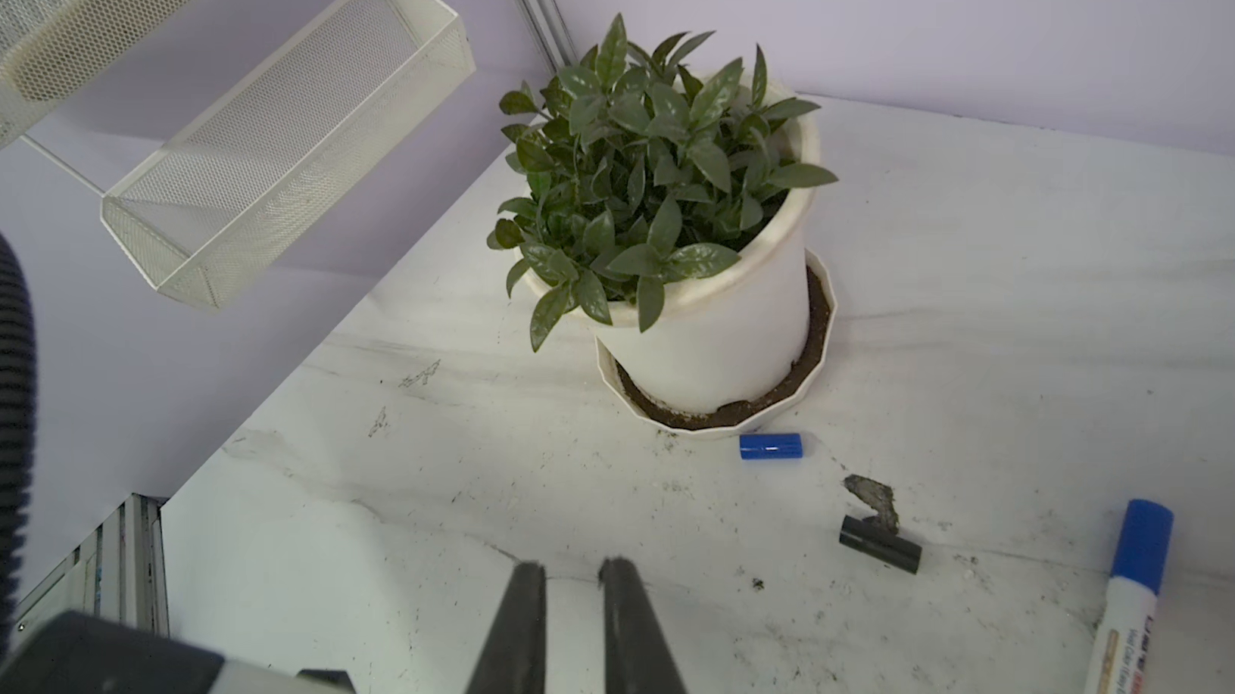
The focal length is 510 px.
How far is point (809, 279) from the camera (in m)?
0.35
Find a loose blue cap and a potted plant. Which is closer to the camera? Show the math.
Loose blue cap: pixel (772, 446), depth: about 29.7 cm
Potted plant: pixel (655, 187), depth: about 22.4 cm
Compare the depths: 22.4 < 29.7
Answer: potted plant
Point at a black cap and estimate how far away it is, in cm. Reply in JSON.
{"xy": [880, 544], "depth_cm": 25.0}
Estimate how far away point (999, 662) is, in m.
0.22
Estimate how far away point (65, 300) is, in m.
0.48
